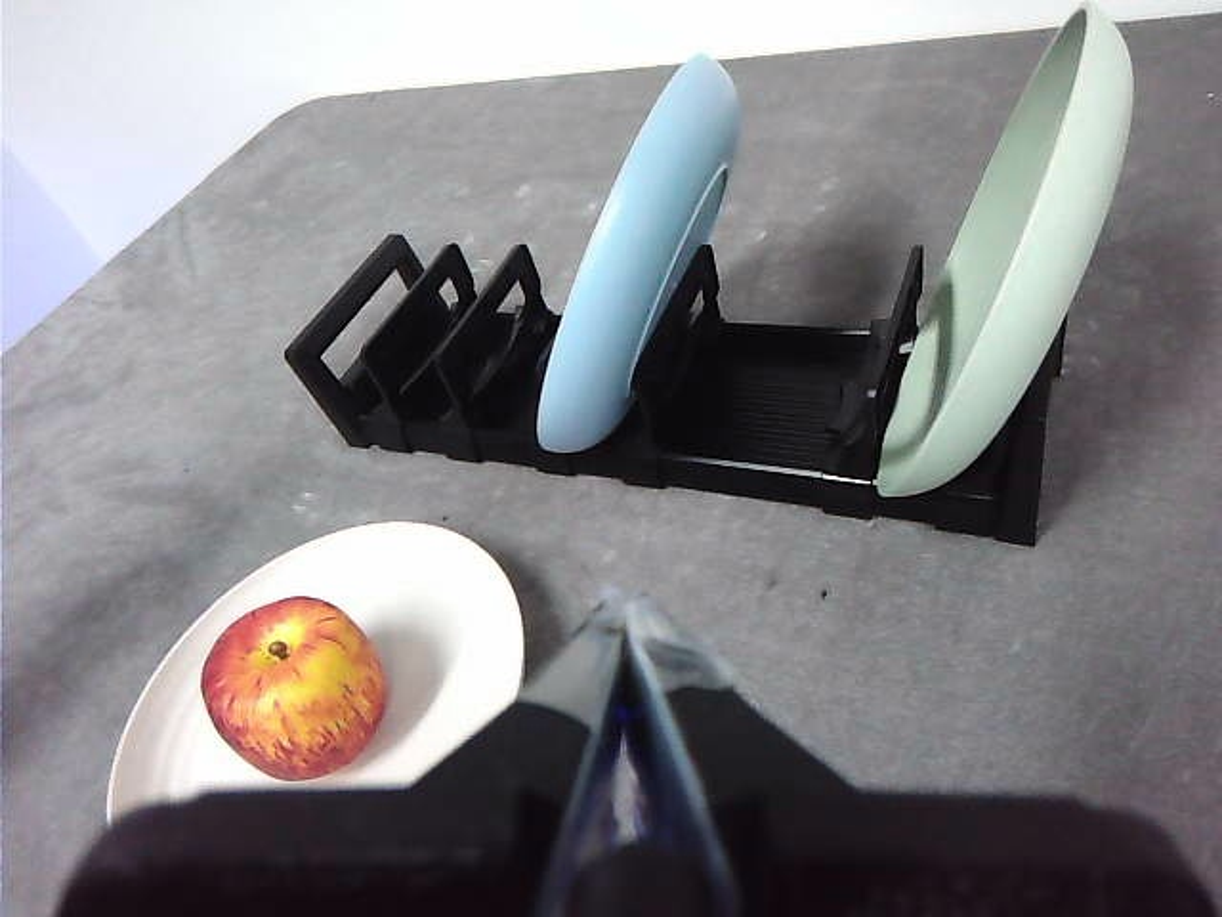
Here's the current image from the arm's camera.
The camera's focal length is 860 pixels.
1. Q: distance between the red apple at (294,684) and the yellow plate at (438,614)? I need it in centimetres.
about 9.0cm
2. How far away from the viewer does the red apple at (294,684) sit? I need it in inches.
about 13.6in
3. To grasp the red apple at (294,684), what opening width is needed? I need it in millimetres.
about 79mm
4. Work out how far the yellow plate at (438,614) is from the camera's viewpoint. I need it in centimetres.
about 42.6cm
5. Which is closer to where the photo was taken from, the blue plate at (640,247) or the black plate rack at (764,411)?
the blue plate
